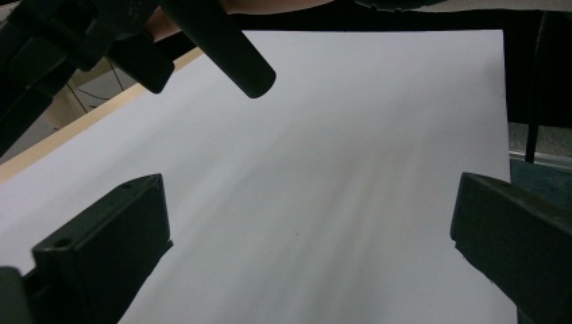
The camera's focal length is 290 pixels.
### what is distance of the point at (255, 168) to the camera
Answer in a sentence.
That's 30.6 cm.

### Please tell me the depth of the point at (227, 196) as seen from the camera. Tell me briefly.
Somewhere near 27.9 cm.

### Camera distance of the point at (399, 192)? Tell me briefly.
About 25.7 cm from the camera.

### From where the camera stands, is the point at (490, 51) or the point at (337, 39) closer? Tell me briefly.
the point at (490, 51)

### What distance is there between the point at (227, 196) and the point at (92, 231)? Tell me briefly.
About 21.9 cm, straight-line.

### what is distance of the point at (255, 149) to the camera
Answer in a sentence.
It's roughly 33.0 cm from the lens.

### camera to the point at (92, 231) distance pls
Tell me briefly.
Maybe 6.1 cm.

